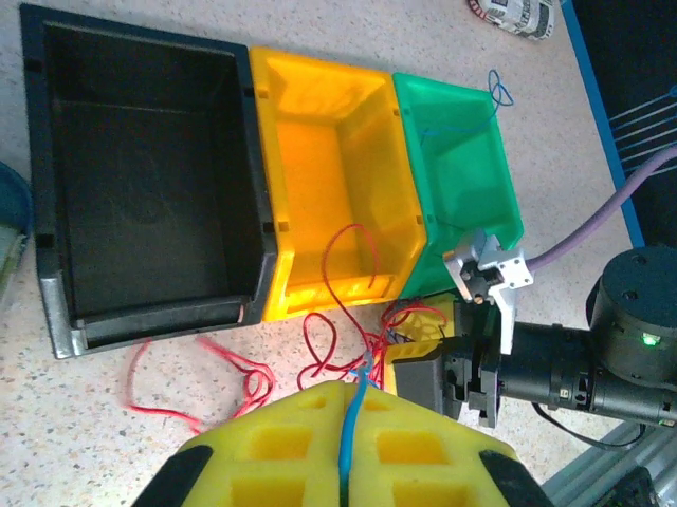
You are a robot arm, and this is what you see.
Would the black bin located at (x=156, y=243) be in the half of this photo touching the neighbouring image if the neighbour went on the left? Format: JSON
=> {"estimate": "yes"}
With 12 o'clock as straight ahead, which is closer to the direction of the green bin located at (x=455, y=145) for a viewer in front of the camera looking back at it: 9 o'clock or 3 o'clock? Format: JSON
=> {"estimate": "9 o'clock"}
